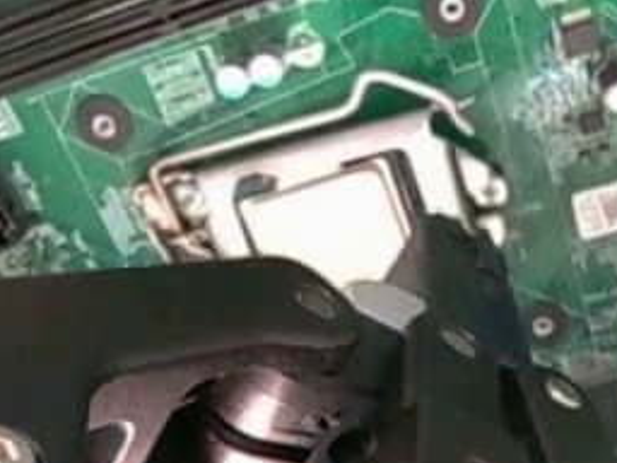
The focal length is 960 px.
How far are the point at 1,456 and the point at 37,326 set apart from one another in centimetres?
1.8

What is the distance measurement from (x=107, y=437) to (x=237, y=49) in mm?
118

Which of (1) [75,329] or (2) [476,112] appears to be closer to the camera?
(1) [75,329]

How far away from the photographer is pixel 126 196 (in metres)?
0.21

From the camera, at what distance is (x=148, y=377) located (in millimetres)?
95

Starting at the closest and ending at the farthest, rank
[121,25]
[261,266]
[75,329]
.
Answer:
[75,329] → [261,266] → [121,25]

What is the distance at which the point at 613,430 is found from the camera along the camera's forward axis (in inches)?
8.97

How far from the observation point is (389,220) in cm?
20.4

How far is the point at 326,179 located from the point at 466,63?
0.04 meters

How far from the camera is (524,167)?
0.20 metres

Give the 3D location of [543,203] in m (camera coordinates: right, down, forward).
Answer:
(0.051, -0.006, 0.207)

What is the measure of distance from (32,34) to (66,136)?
23 mm

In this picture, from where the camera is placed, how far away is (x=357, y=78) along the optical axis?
0.609 feet

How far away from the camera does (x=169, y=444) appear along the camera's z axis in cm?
11.1

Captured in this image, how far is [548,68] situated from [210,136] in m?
0.07

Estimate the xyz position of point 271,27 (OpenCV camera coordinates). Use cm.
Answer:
(-0.7, -4.0, 19.7)

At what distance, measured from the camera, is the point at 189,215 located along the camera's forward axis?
212 millimetres

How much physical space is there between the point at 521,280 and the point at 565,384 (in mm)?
93

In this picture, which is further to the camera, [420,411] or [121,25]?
[121,25]

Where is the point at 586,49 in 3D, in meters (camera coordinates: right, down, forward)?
(0.055, -0.036, 0.191)

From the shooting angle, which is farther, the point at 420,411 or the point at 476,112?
the point at 476,112

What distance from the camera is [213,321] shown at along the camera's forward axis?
0.341 ft

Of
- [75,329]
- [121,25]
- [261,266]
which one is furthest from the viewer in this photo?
[121,25]
